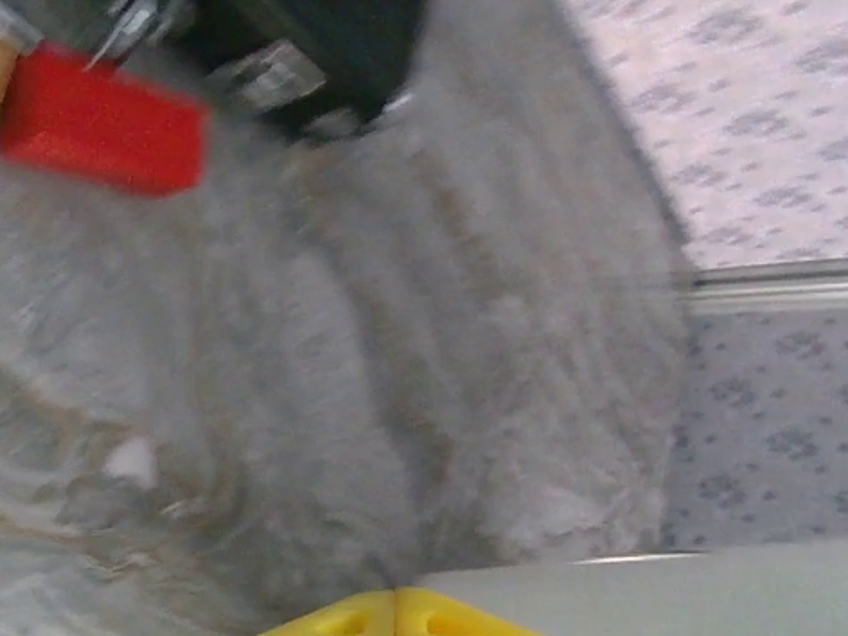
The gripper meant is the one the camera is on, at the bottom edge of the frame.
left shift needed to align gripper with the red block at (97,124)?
Yes.

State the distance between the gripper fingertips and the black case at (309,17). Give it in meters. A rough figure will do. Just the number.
0.22

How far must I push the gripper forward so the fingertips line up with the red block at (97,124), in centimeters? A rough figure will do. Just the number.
16

